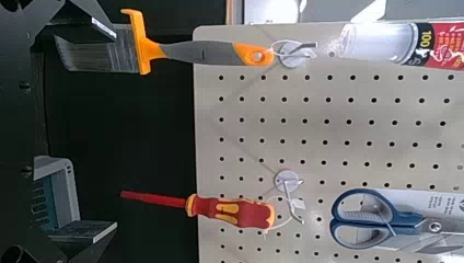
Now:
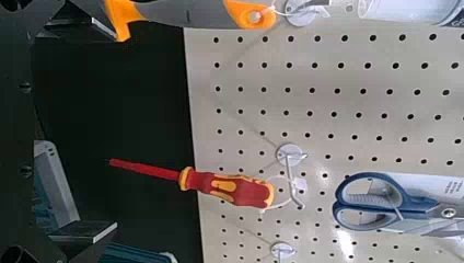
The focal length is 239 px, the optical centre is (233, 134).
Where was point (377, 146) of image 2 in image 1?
[365, 171]
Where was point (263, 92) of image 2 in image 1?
[261, 123]
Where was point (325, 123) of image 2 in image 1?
[318, 150]
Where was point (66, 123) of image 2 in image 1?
[74, 151]
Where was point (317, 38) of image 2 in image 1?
[307, 77]
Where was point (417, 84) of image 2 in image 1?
[393, 116]
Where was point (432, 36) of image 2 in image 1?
[400, 77]
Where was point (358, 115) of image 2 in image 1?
[346, 143]
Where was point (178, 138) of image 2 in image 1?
[182, 166]
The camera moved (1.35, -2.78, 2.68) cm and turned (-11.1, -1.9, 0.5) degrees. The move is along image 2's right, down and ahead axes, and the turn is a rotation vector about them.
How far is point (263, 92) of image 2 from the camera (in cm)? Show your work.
Same point in image 1: (261, 123)
Lens distortion: small
Without the rotation = (261, 123) rotated by (11.1, 1.9, -0.5) degrees = (270, 75)
Parallax in y = 75 − 92 = -17 px
Pixels from centre = 75 − 134 = -59 px
Depth = (focal length × move down − pixels from centre × move ahead) ÷ parallax = (239 × (-2.78) − (-59) × 2.68) ÷ (-17) = (-664.42 − (-158.12)) ÷ (-17) = -506.3 ÷ (-17) = 29.8 cm
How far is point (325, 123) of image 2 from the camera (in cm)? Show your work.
Same point in image 1: (318, 150)
Lens distortion: small
Without the rotation = (318, 150) rotated by (11.1, 1.9, -0.5) degrees = (328, 103)
Parallax in y = 103 − 123 = -20 px
Pixels from centre = 103 − 134 = -31 px
Depth = (focal length × move down − pixels from centre × move ahead) ÷ parallax = (239 × (-2.78) − (-31) × 2.68) ÷ (-20) = (-664.42 − (-83.08)) ÷ (-20) = -581.34 ÷ (-20) = 29.1 cm
